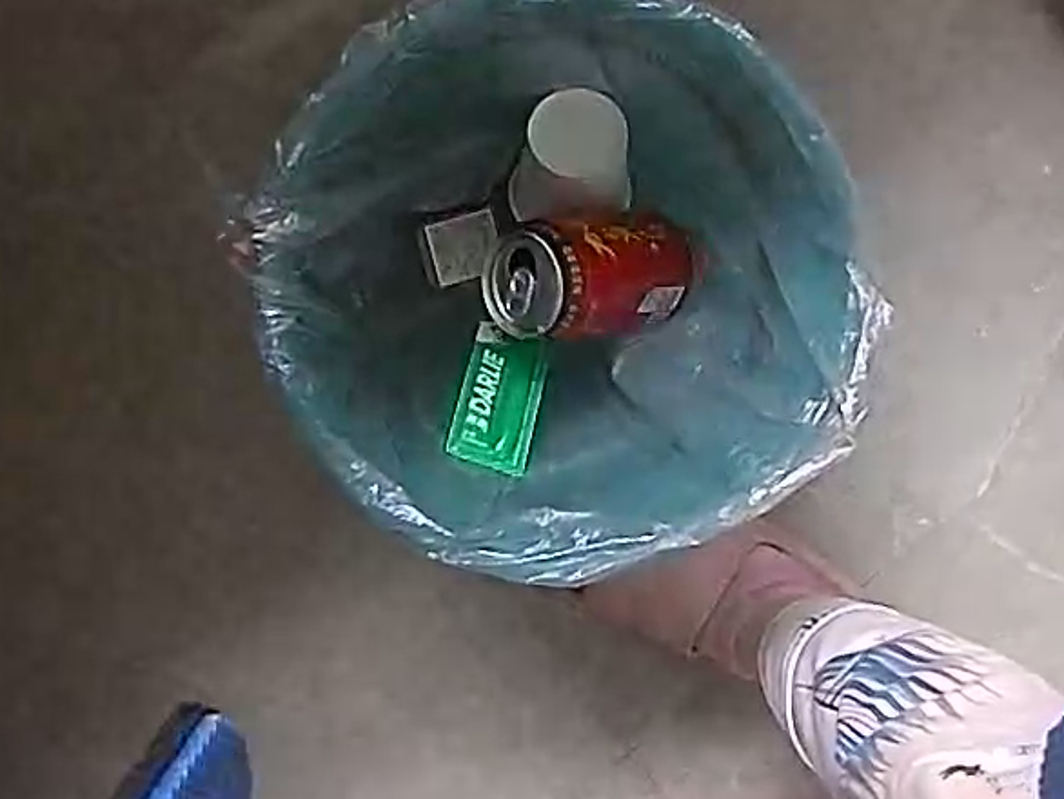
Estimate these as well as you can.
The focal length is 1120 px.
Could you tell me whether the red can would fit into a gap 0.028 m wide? Nope.
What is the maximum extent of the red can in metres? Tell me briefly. close to 0.114 m
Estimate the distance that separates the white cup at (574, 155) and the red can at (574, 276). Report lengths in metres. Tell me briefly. They're about 0.071 m apart.
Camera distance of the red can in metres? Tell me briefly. About 0.541 m from the camera.
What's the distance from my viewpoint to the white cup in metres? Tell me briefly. Somewhere near 0.563 m.
